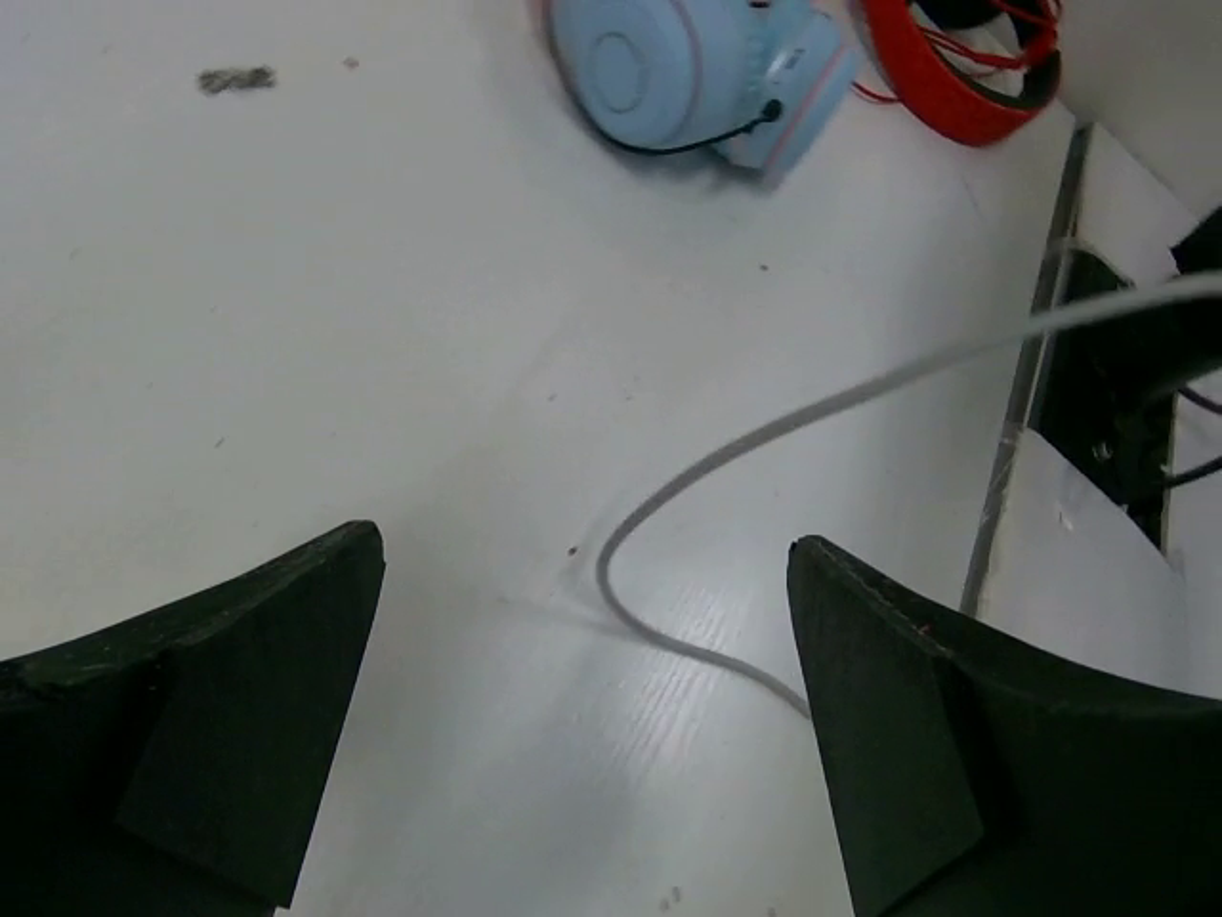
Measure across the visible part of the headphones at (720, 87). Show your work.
Physical size ~ 13.4 cm
Edges: (569, 87), (848, 87)
Apparent size = 848 - 569 = 279 px
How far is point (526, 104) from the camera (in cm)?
35.4
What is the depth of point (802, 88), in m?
0.34
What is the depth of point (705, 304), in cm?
35.5
